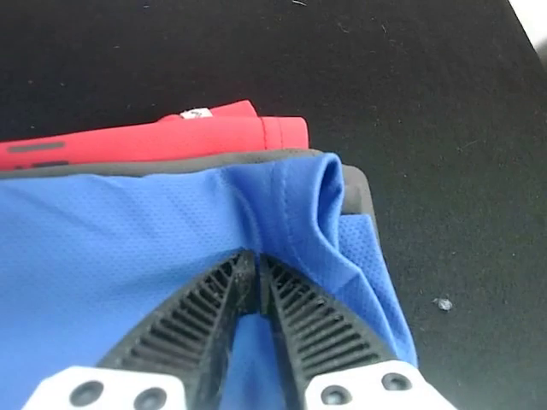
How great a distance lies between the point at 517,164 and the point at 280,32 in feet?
0.571

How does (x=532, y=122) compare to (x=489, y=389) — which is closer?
(x=489, y=389)

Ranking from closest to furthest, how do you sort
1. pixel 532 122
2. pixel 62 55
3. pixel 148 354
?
1. pixel 148 354
2. pixel 62 55
3. pixel 532 122

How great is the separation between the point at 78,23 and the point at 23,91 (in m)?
0.048

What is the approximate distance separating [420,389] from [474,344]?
0.156 metres

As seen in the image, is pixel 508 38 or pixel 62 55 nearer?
pixel 62 55

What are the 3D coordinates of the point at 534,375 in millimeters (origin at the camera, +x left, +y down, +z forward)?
(-142, 95, 207)

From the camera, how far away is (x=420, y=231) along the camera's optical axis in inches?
8.54

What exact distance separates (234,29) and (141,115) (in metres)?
0.079

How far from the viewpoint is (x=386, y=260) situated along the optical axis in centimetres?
20.6

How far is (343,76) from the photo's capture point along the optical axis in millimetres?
239

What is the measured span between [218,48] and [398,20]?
13.2 cm

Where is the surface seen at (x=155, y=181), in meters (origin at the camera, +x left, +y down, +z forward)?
(0.039, -0.006, 0.133)

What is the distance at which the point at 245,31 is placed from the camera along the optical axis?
0.230 meters

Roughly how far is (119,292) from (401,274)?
14.2 cm

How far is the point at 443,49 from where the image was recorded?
271 millimetres

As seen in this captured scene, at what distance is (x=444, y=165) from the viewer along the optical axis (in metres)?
0.237

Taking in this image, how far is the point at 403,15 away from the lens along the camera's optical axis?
10.67 inches

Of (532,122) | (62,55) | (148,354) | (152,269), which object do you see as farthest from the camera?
(532,122)

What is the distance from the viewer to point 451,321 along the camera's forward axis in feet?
0.669

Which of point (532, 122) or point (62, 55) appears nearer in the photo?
point (62, 55)

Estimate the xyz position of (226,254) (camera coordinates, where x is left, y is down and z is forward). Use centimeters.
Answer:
(1.5, 1.9, 13.4)

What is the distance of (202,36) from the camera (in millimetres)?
221
